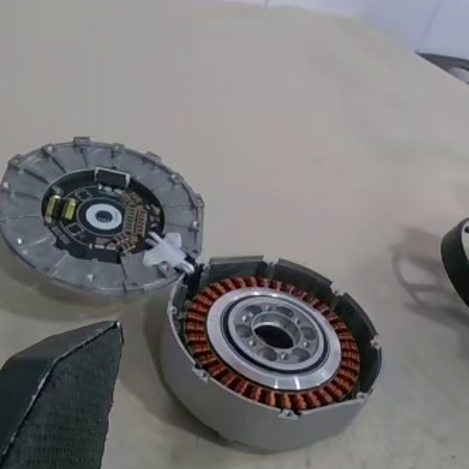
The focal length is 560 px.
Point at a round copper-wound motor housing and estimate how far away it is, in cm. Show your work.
Location: (271, 353)
Endpoints: (167, 326), (373, 381)
Size in pixels = sqrt((373 - 167)^2 + (381 - 326)^2) = 213 px
Real size ≈ 8.3 cm
Depth = focal length * real size / size in pixels = 560 * 8.3 / 213 = 21.8 cm
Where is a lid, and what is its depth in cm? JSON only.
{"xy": [96, 215], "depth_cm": 22.4}
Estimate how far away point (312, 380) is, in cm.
20.2
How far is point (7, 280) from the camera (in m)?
0.243
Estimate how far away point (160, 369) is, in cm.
22.9
